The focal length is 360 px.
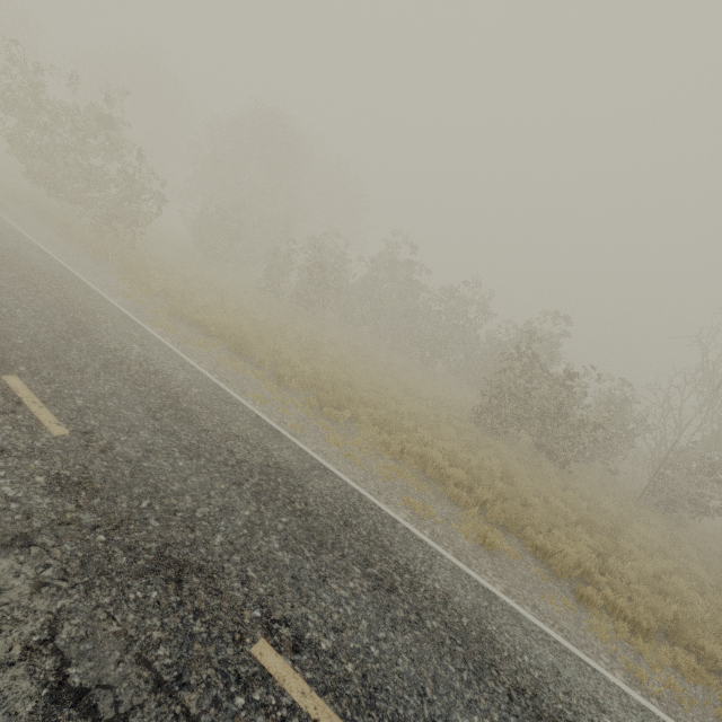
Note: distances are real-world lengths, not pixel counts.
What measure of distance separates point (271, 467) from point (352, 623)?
2.74 meters

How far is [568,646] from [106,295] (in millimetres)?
13235

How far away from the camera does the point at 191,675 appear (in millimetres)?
2883

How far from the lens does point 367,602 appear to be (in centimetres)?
434

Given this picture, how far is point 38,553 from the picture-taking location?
3.19 meters

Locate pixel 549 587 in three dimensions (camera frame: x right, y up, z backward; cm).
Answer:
(370, -443, -708)

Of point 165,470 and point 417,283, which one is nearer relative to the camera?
point 165,470

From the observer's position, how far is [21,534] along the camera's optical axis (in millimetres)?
3271

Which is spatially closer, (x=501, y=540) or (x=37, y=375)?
(x=37, y=375)

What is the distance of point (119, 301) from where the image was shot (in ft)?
34.4

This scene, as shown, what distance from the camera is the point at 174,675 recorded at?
2.83 m

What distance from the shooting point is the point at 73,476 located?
13.3 ft

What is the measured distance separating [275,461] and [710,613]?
37.0ft

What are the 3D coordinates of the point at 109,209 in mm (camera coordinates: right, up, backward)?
(-10734, 6489, -15438)

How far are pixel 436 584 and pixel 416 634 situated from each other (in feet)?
3.66

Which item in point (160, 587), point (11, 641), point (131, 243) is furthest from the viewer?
point (131, 243)

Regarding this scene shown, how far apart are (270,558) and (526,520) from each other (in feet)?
20.9

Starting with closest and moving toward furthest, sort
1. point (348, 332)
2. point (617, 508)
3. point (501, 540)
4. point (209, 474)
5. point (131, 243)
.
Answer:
point (209, 474), point (501, 540), point (617, 508), point (131, 243), point (348, 332)

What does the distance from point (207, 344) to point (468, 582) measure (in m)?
8.73

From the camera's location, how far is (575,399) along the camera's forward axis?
50.0 feet

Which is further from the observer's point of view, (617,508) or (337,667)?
(617,508)
